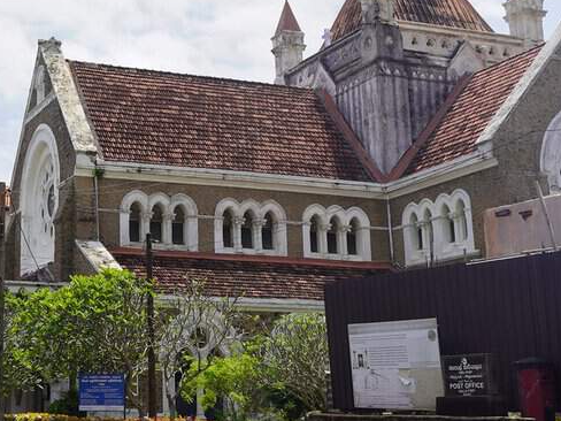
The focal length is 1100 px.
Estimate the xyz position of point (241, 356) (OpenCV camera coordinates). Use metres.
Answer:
(-0.98, 3.70, 28.23)

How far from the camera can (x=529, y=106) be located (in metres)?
34.2

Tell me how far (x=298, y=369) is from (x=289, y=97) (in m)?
16.5

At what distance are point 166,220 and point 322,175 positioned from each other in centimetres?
601

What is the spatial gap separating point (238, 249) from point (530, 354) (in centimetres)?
1807

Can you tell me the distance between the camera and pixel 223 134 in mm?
37237

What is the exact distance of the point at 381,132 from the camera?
1523 inches

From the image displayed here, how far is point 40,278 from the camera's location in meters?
36.2

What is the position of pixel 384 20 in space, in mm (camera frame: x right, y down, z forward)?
(3762, -6879, 39503)

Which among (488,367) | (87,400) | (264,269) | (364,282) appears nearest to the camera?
(488,367)

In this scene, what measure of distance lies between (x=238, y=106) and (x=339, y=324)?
1790 cm

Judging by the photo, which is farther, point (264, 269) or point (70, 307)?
point (264, 269)

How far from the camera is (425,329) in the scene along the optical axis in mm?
19745

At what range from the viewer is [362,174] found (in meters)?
38.3

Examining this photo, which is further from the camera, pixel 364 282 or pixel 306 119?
pixel 306 119

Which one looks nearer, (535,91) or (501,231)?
(501,231)

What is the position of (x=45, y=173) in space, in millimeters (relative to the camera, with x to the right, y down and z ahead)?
(-8144, -1299, 38228)

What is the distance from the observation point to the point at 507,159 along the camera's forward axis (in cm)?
3306

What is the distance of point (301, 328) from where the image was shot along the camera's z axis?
27.0 meters

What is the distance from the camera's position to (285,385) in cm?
2688

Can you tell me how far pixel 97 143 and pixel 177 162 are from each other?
2656mm

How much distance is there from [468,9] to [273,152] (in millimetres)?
11941

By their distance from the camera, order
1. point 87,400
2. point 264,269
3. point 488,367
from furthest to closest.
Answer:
1. point 264,269
2. point 87,400
3. point 488,367
